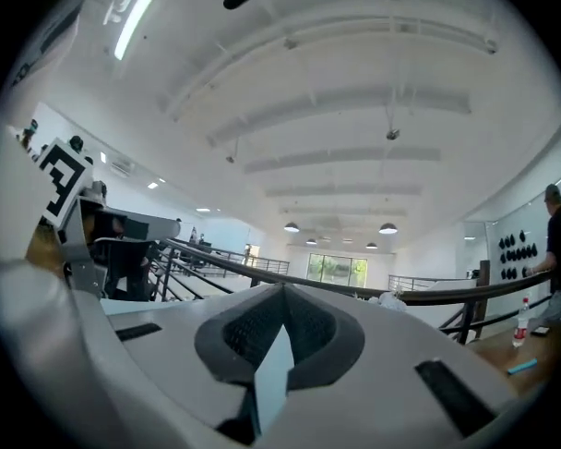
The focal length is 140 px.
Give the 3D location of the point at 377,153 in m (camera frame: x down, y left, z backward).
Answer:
(-1.547, -2.154, -2.456)

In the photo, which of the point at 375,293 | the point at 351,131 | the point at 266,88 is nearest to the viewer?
the point at 375,293

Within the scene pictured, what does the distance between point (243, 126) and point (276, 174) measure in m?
1.680

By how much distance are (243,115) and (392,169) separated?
362.8cm

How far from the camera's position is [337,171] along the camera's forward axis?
3290 mm

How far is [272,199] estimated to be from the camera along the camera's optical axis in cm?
512.5

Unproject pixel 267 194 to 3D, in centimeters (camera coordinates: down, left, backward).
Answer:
(-110.6, 49.8, -504.1)

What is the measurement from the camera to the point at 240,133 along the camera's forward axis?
2.752 metres

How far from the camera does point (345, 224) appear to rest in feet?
18.013

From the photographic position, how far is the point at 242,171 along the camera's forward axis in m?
4.122

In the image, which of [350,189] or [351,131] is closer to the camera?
[351,131]

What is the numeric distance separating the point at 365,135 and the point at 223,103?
9.372 feet

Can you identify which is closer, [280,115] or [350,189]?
[280,115]

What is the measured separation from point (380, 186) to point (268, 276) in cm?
399.9

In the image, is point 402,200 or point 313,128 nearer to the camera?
point 313,128

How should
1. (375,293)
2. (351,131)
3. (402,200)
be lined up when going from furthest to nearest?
(402,200) → (351,131) → (375,293)

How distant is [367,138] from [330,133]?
0.772 metres

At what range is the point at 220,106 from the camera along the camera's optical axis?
2.076m

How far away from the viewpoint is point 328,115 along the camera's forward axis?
6.623 feet

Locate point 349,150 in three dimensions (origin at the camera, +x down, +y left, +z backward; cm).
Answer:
(-163.8, -151.8, -263.0)

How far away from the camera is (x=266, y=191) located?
16.343 feet

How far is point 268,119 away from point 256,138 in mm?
587

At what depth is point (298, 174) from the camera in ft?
12.343
